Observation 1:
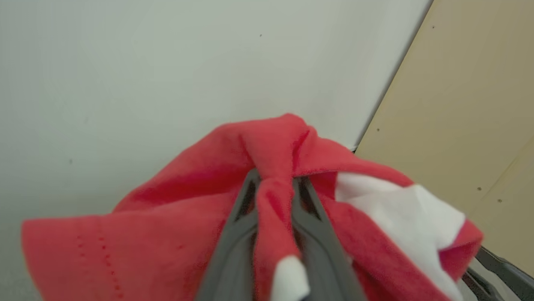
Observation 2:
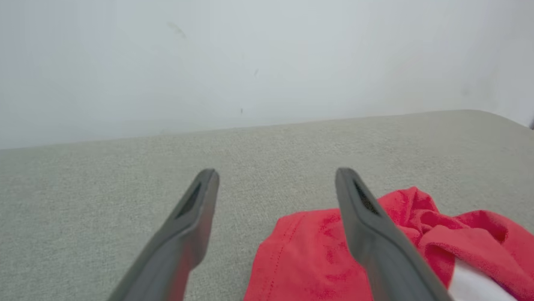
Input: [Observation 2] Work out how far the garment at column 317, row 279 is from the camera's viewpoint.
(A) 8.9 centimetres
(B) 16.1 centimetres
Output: (B)
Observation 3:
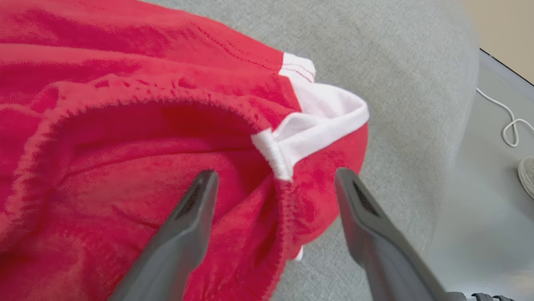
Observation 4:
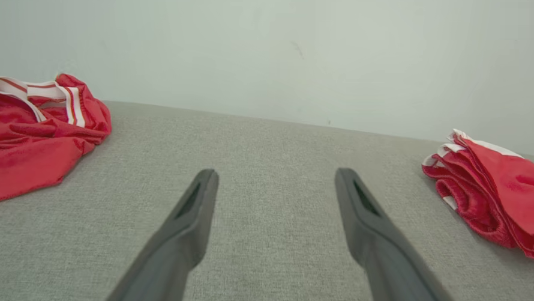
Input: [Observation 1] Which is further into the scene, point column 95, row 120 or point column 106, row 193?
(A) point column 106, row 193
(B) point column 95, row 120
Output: (A)
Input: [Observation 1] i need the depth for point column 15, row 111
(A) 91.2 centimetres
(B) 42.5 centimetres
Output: (B)
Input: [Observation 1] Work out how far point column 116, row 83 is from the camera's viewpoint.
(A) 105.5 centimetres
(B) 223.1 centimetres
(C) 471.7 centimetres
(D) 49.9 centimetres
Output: (D)
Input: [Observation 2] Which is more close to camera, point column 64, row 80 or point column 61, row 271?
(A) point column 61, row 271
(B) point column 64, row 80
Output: (A)
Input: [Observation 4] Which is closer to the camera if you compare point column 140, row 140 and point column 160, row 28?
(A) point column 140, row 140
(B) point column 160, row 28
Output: (A)
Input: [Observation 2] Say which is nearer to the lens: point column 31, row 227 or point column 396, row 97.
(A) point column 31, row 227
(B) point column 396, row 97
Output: (A)
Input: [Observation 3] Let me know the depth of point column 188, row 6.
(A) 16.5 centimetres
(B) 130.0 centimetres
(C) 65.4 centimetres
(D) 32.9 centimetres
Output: (A)
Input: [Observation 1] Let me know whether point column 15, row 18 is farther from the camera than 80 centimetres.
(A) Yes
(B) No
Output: (B)
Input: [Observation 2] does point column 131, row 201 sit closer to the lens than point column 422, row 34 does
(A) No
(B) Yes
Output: (B)
